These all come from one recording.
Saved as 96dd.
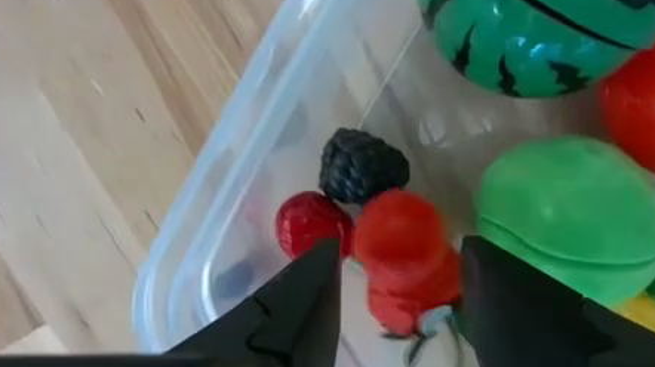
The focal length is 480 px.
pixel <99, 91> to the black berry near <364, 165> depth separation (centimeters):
2.5
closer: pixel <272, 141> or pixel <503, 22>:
pixel <503, 22>
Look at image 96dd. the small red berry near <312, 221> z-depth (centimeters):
13.8
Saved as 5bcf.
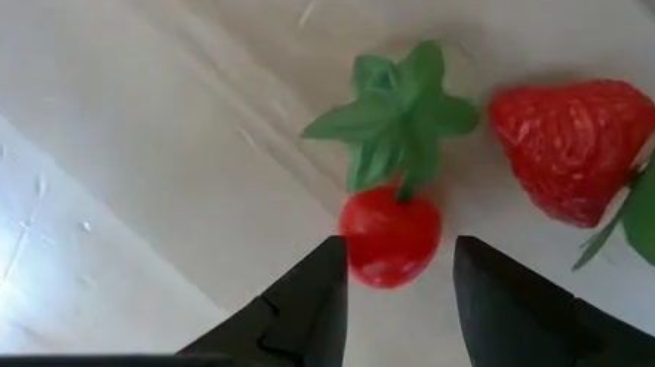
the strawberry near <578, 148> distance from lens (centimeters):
9.1
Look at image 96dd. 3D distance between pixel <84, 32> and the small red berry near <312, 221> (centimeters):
9.5
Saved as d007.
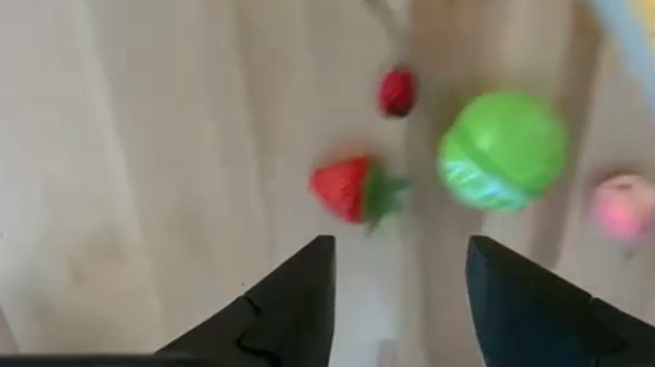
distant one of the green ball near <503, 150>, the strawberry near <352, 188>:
strawberry
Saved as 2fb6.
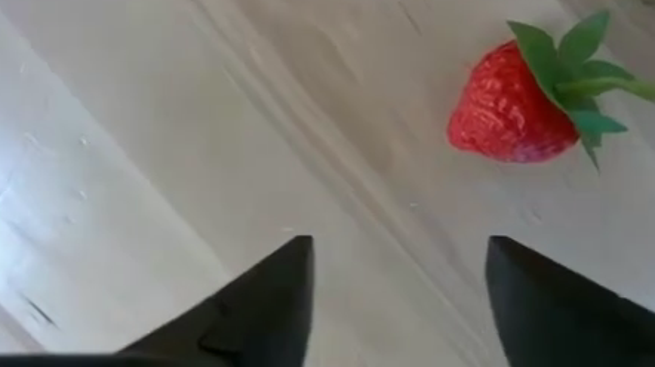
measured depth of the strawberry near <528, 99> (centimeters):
10.9
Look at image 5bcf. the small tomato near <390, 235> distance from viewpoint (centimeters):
11.2
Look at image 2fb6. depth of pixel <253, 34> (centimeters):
14.6
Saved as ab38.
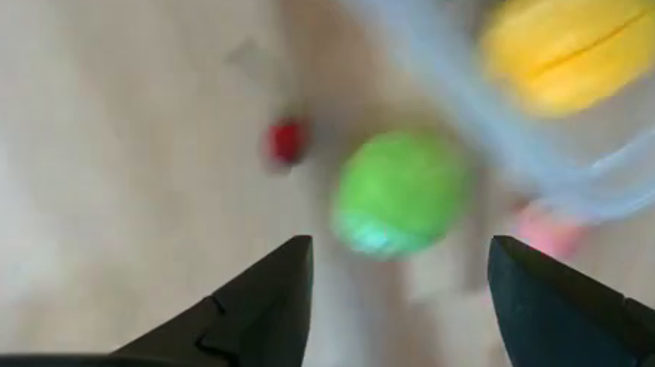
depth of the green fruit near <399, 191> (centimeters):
18.2
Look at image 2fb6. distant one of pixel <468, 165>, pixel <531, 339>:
pixel <468, 165>
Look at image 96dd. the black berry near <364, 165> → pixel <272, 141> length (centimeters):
3.9
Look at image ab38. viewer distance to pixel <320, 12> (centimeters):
18.5
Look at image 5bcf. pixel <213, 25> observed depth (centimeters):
12.0
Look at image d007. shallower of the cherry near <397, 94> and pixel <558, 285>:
pixel <558, 285>
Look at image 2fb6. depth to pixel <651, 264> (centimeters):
14.8
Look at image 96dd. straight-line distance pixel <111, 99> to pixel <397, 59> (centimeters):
9.4
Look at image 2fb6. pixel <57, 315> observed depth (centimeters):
20.0
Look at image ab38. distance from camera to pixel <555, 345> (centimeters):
7.6
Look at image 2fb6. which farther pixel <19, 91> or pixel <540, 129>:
pixel <19, 91>
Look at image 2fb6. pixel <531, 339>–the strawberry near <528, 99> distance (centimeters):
5.6
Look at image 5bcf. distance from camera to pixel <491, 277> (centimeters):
8.2
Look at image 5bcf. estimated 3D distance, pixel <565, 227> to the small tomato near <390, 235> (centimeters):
5.0
